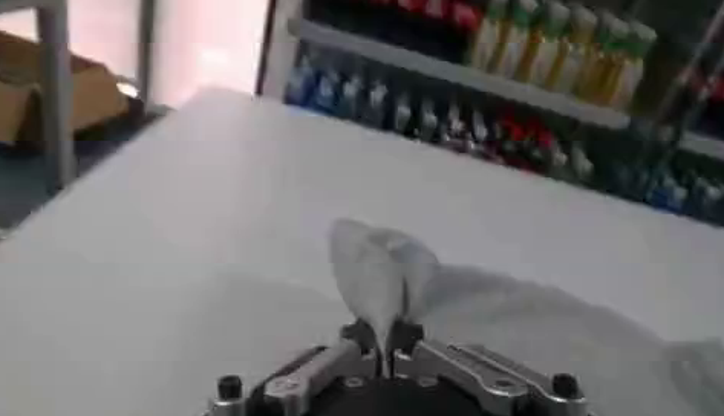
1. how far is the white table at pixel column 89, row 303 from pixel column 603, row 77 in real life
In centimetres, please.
128.8 centimetres
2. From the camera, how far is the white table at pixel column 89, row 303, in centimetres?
I'd estimate 25.9 centimetres.
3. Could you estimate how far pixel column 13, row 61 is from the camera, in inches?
About 74.9 inches.
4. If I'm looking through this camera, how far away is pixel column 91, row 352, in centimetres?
That's 23.4 centimetres.
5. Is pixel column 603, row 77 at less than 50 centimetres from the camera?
no
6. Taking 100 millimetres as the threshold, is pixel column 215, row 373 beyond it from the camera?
yes
